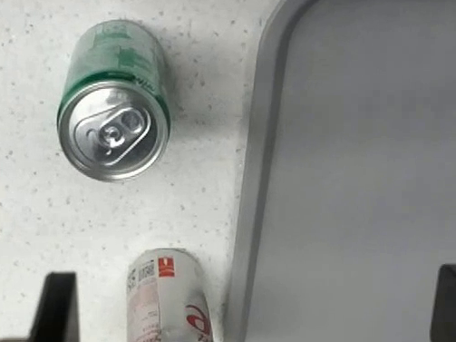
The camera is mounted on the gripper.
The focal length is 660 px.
The green can @ (111,111) measures 50 mm across.
